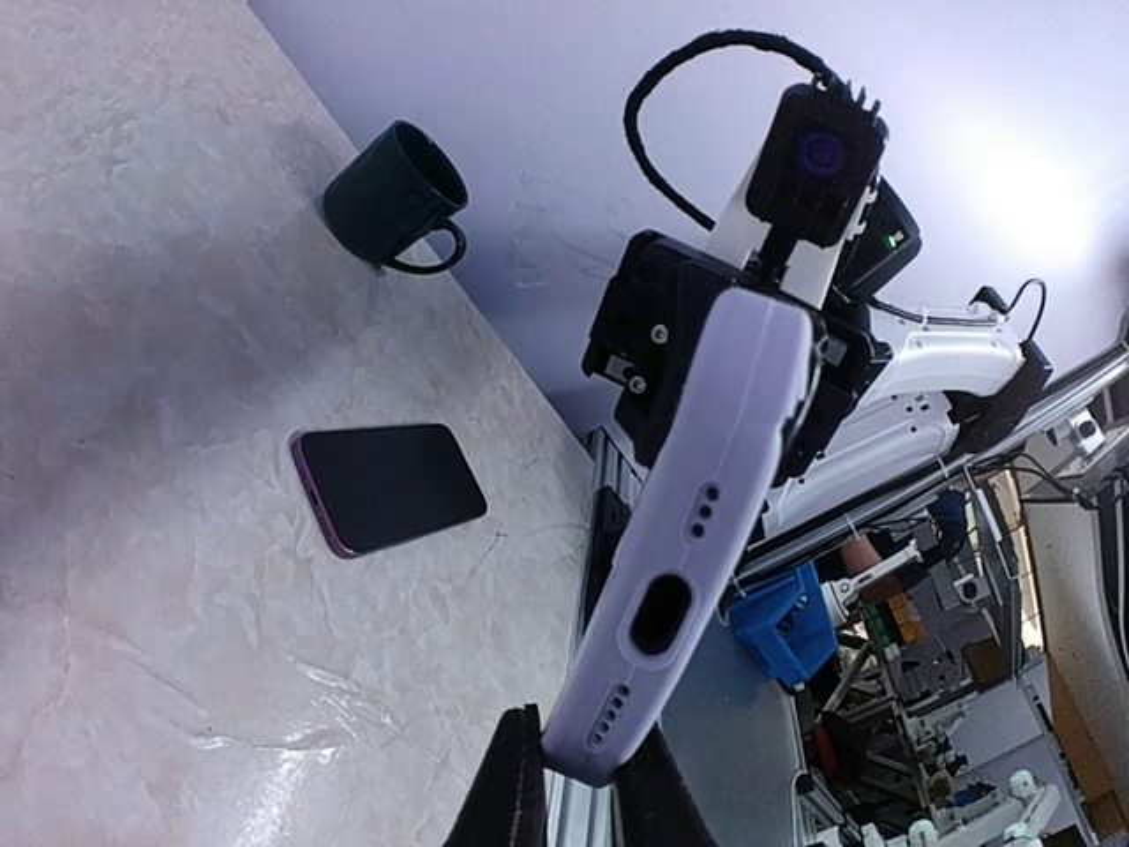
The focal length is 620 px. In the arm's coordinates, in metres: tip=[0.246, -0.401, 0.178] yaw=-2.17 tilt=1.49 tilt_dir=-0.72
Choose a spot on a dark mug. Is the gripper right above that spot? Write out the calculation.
Dark mug: pixel (401, 189)
Spot straight below the gripper: (165, 823)
Error right in the image ≈ -0.070 m (measured in the arm's xy plane; from this camera angle, the point appears right of the landing spot)
Error up in the image ≈ 0.394 m
Image right, in the arm's axes = (cos(yaw), sin(yaw)) = (cos(-2.17), sin(-2.17)) = (-0.564, -0.826)
Image up, in the arm's axes = (-sin(yaw), cos(yaw)) = (0.826, -0.564)
Move = error right × image right + error up × image up = -0.070 × (-0.564, -0.826) + 0.394 × (0.826, -0.564) = (0.365, -0.164) m
New position = tip + move = (0.246, -0.401) + (0.365, -0.164) = (0.611, -0.565) m
Distance to move = √(0.365² + (-0.164)²) = 0.400 m
Lined up (within 0.02 m)? 0.400 ≥ 0.02, so no
